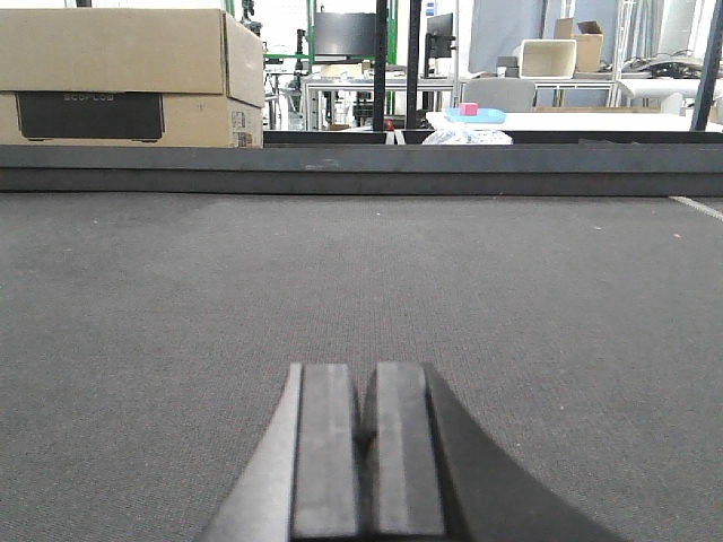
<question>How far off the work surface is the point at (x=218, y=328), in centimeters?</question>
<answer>0.0 cm</answer>
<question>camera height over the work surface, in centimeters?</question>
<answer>23.5 cm</answer>
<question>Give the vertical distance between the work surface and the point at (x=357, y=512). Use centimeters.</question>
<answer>17.5 cm</answer>
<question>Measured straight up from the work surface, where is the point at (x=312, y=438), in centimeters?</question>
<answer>17.5 cm</answer>
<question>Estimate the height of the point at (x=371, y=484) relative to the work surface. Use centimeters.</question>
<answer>17.4 cm</answer>
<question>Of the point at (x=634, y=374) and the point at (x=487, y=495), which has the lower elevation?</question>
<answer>the point at (x=634, y=374)</answer>
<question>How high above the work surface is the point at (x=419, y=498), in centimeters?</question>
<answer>17.5 cm</answer>
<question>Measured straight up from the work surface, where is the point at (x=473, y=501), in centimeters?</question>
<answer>17.9 cm</answer>
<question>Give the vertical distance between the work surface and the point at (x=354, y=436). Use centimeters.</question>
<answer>17.5 cm</answer>
